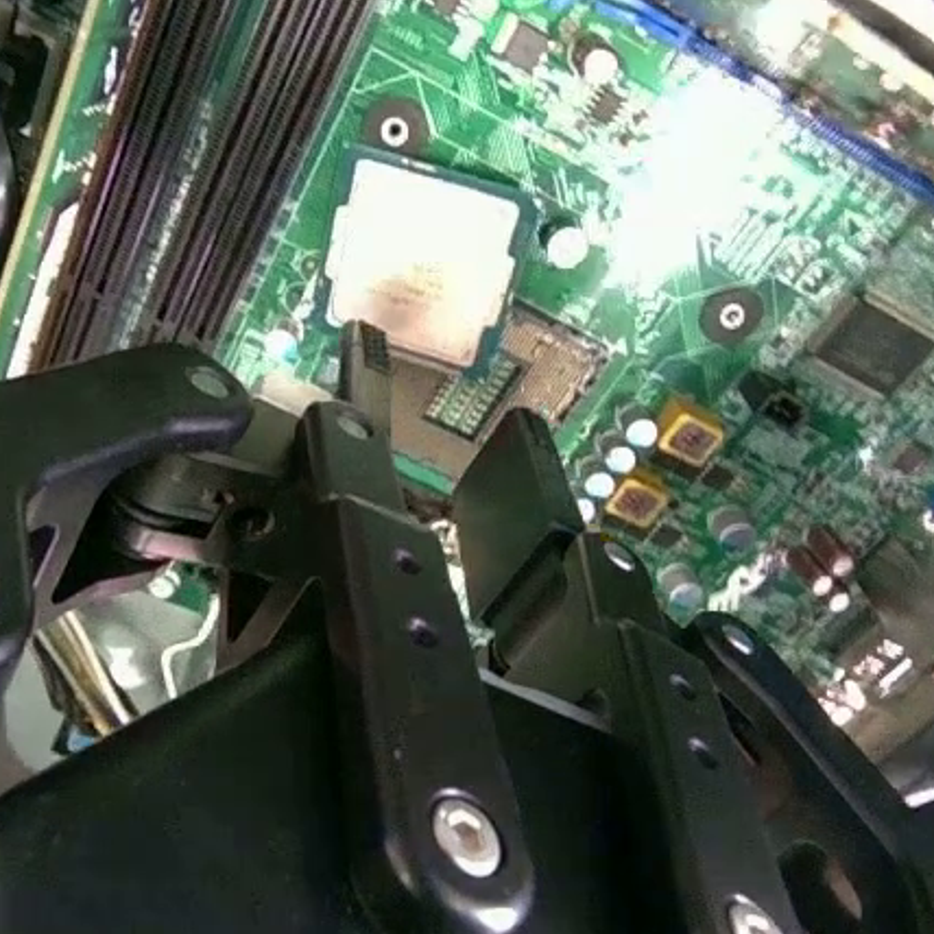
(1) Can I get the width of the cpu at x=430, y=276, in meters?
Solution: 0.036 meters
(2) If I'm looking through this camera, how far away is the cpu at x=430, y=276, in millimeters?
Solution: 160 millimeters
